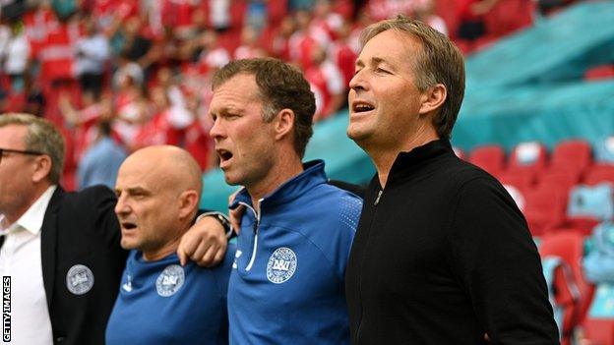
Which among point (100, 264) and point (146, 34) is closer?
point (100, 264)

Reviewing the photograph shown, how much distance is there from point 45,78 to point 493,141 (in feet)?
55.3

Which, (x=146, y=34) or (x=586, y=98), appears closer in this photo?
(x=586, y=98)

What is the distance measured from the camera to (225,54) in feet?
94.3

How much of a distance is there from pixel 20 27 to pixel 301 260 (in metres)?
32.3

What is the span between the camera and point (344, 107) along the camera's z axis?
23566 millimetres

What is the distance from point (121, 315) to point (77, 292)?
1.37 feet

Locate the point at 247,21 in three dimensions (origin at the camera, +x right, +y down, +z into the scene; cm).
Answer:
(-89, -227, 3115)

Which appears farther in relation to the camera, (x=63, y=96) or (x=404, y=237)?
(x=63, y=96)

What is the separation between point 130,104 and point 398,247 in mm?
22678

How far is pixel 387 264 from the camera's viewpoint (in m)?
4.56

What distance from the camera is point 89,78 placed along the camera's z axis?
33.1 m

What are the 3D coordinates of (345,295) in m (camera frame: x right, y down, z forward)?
(0.10, 0.32, 5.34)

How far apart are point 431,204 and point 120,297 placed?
2427mm

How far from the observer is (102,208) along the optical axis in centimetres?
729

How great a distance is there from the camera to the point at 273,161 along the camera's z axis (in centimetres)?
595

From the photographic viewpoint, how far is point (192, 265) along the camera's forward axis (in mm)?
6506

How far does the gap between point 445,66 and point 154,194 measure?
6.71 feet

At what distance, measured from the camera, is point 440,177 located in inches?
181

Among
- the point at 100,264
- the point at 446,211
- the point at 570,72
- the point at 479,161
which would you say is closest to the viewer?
the point at 446,211

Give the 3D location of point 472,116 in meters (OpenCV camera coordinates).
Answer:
(1.53, -0.52, 19.16)

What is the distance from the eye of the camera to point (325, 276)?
5.51 metres

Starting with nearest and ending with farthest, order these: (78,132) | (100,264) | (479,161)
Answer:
1. (100,264)
2. (479,161)
3. (78,132)
